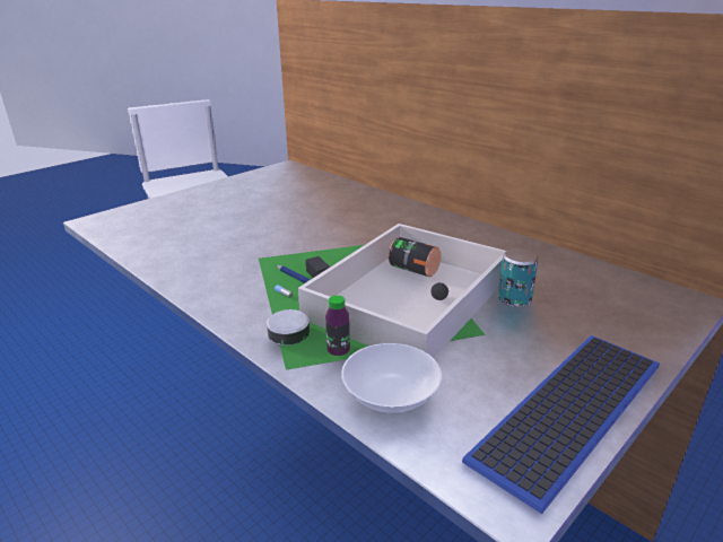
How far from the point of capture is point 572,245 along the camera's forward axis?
1.45m

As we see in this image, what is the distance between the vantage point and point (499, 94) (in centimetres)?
144.5

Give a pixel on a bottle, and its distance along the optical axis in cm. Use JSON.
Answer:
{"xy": [337, 326], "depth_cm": 103.1}

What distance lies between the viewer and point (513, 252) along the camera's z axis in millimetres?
1201

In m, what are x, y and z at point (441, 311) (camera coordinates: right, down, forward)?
(0.171, 0.086, 1.194)

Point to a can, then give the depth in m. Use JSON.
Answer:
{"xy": [288, 328], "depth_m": 1.086}

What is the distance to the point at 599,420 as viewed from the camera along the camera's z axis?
0.88m

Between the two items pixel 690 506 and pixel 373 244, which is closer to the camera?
pixel 373 244

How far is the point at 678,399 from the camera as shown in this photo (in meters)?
1.39

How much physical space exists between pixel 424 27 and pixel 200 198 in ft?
2.87

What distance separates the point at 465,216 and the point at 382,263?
1.323ft

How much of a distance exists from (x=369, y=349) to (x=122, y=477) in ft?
4.11

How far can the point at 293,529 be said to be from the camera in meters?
1.64

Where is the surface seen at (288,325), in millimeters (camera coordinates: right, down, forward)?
(-144, 108, 1093)

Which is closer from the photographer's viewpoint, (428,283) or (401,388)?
(401,388)

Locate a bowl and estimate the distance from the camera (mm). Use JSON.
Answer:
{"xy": [391, 377], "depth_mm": 998}

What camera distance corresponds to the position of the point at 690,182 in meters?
1.20

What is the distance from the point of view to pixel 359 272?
1.32 metres

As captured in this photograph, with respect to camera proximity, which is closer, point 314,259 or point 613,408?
point 613,408

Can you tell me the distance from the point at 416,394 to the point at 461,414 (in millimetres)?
84

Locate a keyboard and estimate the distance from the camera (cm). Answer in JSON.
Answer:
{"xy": [560, 421], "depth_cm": 87.9}
